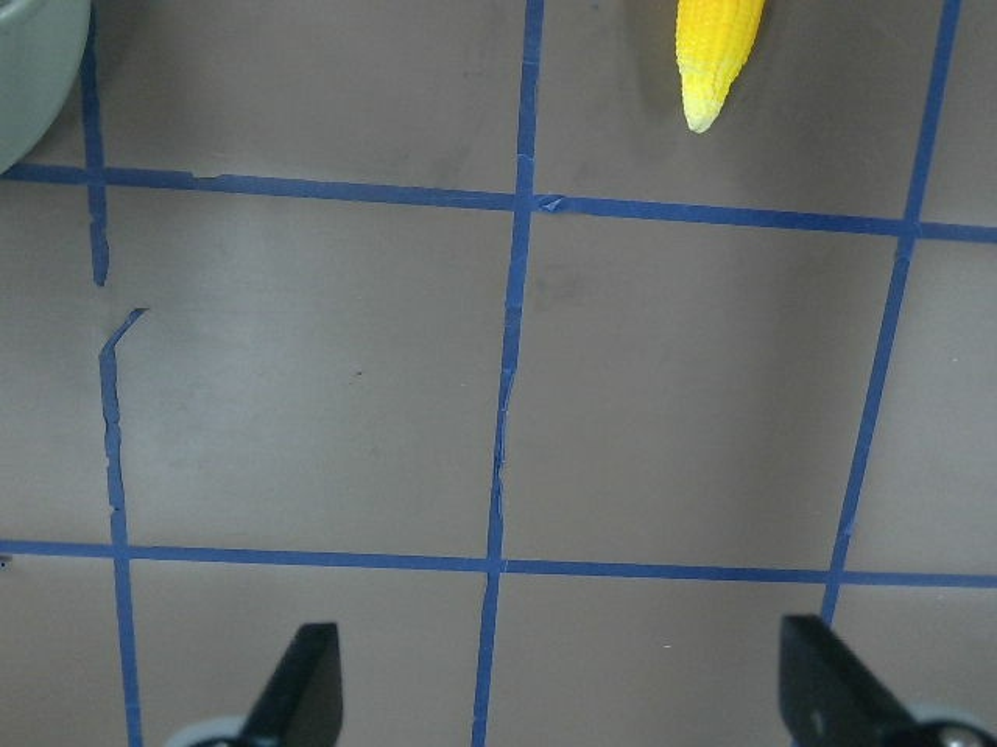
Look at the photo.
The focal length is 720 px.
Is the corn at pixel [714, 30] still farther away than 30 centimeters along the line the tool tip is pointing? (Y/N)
N
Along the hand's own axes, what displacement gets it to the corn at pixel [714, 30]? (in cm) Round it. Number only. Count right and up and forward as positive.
(+9, +21, +23)
